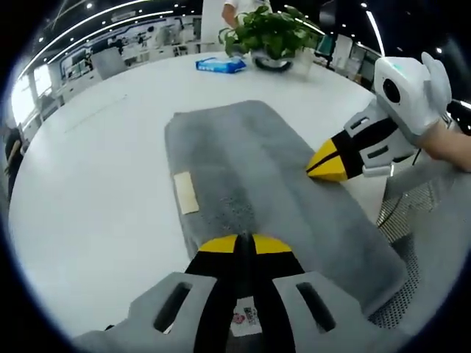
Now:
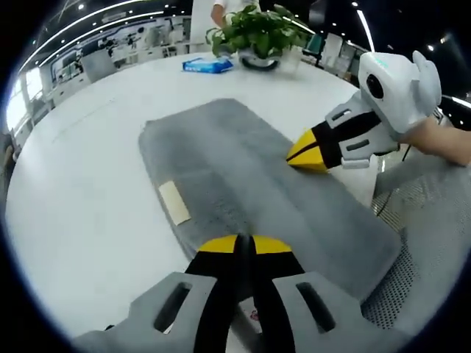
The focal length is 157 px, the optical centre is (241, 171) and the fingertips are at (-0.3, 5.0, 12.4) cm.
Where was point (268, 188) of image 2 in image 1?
[281, 193]
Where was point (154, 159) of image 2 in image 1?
[176, 149]
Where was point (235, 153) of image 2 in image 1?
[255, 155]
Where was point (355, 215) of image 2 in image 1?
[360, 225]
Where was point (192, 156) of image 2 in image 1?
[212, 151]
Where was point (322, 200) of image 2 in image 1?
[331, 208]
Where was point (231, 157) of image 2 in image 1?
[250, 158]
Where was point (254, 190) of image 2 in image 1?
[267, 193]
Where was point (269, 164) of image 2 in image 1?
[287, 171]
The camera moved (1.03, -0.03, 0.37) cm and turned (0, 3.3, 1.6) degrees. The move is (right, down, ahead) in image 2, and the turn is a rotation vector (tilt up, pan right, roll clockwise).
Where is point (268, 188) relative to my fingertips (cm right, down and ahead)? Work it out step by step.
Same point in image 1: (281, 193)
Lens distortion: small
Corrected for the turn = (281, 193) rotated by (0, -3.3, -1.6) degrees = (272, 192)
Shift in x = 272 - 268 = 4 px, too small to triangulate
Depth ≈ 15.0 cm
Right of the camera = (x - centre x) · depth / focal length = (268 - 241) · 15.0 / 157 = 2.6 cm
Down from the camera = (y - centre y) · depth / focal length = (188 - 171) · 15.0 / 157 = 1.6 cm
From the fingertips = (right, down, depth) - fingertips = (2.6, 1.6, 15.0) - (-0.3, 5.0, 12.4) = (2.9, -3.4, 2.6) cm
Between the fingers? no
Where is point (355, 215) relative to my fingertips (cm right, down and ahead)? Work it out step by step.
Same point in image 1: (360, 225)
Lens distortion: too large to triangulate
Depth ≈ 13.3 cm
Right of the camera ≈ 12.6 cm
Down from the camera ≈ 4.9 cm
From the fingertips = (right, down, depth) - fingertips = (12.6, 4.9, 13.3) - (-0.3, 5.0, 12.4) = (12.9, -0.1, 0.9) cm
Between the fingers? no
